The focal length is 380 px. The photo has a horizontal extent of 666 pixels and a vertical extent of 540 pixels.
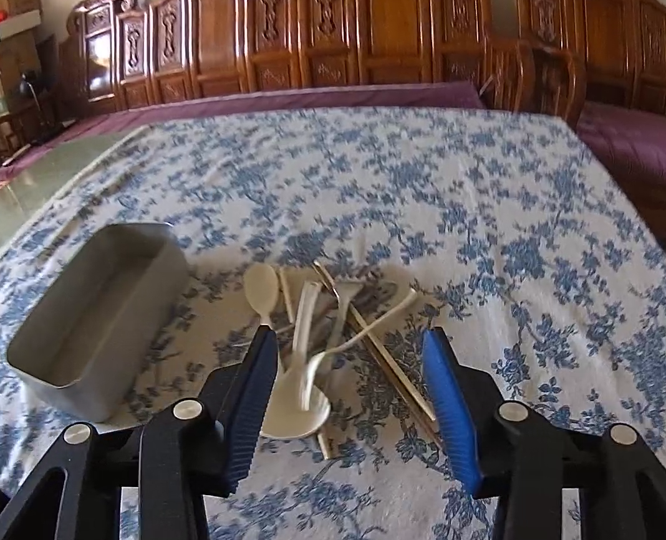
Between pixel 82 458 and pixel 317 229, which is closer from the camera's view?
pixel 82 458

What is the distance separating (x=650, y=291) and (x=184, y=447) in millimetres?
416

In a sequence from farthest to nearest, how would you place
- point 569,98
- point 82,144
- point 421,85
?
point 421,85 > point 82,144 > point 569,98

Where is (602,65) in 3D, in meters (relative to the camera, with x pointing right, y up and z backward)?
(0.965, 0.720, -0.982)

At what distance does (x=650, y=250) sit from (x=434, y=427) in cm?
33.8

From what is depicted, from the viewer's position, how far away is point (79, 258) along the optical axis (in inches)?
13.87

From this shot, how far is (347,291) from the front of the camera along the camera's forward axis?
0.339m

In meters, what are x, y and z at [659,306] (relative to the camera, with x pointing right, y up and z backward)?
(0.319, -0.043, -0.276)

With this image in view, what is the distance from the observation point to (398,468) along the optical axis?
0.222 m

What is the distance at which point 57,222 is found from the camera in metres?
0.520

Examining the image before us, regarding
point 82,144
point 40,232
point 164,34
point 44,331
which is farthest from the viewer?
point 164,34

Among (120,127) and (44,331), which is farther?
(120,127)

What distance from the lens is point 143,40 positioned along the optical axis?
4.392ft

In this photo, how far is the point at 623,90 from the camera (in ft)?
3.253

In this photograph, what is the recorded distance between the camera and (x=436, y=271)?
14.00 inches

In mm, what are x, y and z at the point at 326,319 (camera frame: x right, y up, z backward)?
(-6, -42, -325)

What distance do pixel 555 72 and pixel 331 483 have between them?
100.8 cm

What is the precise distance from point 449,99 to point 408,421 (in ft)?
3.449

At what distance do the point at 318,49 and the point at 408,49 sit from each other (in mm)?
328

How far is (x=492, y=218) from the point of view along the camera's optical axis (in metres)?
0.408

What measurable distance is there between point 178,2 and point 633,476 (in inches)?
70.79

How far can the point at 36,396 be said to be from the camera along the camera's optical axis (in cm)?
27.2

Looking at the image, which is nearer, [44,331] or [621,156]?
[44,331]
